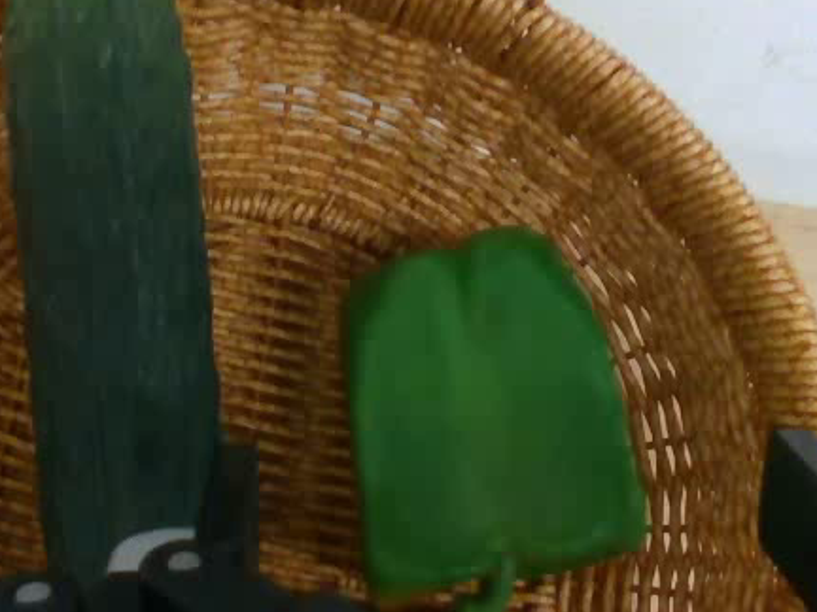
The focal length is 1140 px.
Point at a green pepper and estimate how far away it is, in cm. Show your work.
Location: (498, 473)
Edge pixels: (443, 251), (516, 581)
Size in pixels = sqrt((516 - 443)^2 + (581 - 251)^2) = 338 px
Real size ≈ 7.3 cm
Depth = focal length * real size / size in pixels = 1140 * 7.3 / 338 = 24.6 cm
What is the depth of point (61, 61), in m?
0.227
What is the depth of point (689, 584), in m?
0.269
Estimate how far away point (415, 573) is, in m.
0.235
